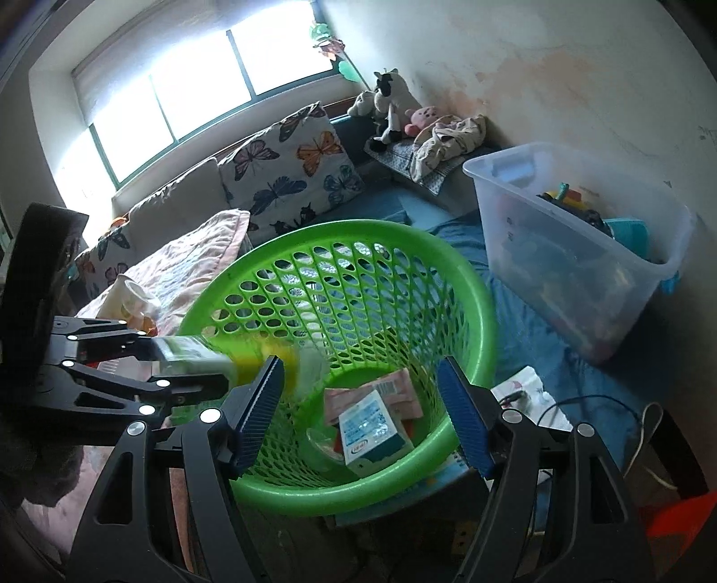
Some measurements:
- Which is further off, the point at x=127, y=247 or the point at x=562, y=250?
= point at x=127, y=247
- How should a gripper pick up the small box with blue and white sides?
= Grip opposite sides gently, without crushing it.
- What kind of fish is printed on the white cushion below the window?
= The cushion is printed with butterflies, not fish.
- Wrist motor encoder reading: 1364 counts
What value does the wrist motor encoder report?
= The wrist motor encoder reports 1364 counts.
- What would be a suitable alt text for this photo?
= Black gripper jaws reach around a perforated basket holding a few small items in a room with a bright window.
